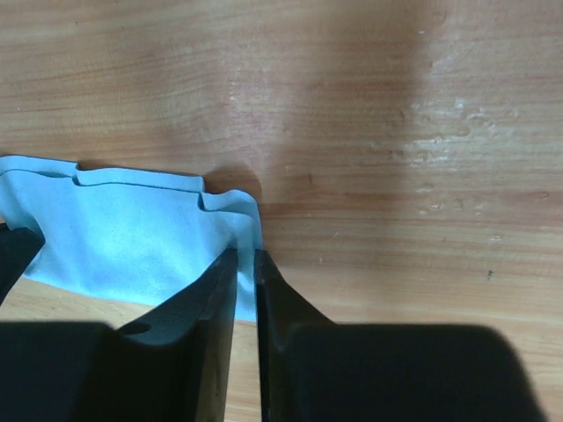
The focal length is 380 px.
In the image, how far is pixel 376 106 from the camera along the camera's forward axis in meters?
0.110

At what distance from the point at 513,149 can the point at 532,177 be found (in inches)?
0.42

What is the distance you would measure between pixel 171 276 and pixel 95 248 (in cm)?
3.6

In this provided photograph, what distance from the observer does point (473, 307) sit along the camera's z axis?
0.463ft

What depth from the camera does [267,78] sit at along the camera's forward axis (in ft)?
0.367

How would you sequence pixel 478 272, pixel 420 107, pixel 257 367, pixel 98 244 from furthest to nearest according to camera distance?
pixel 257 367, pixel 98 244, pixel 478 272, pixel 420 107

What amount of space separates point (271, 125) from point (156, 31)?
0.045m

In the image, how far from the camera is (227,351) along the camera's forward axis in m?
0.110

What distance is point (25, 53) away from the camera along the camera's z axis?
0.124m

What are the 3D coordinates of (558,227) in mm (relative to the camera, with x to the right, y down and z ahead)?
(83, 5, 118)

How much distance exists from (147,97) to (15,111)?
59mm

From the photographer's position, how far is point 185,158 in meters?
0.133

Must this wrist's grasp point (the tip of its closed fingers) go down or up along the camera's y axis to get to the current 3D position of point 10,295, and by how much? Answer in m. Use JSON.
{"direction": "down", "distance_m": 0.031}

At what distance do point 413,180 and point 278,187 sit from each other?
4.4 centimetres

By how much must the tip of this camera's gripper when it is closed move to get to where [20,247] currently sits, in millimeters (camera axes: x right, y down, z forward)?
(-100, -3, 10)

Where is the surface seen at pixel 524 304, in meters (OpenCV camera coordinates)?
(0.085, 0.033, 0.136)

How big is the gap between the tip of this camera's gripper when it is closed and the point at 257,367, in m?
0.075

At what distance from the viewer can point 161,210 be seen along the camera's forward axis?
145 millimetres

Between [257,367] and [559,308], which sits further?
[257,367]

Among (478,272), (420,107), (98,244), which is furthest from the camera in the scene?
(98,244)

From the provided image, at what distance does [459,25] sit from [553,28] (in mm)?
21

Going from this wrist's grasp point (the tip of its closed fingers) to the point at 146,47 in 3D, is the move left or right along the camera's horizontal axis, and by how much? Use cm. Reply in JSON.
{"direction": "left", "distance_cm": 2.8}

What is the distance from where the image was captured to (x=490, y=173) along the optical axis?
0.372 ft

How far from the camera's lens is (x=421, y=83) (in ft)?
0.342

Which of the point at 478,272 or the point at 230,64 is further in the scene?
the point at 478,272

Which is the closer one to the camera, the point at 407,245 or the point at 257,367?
the point at 407,245

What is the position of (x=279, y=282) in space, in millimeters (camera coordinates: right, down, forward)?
(-1, 20, 106)
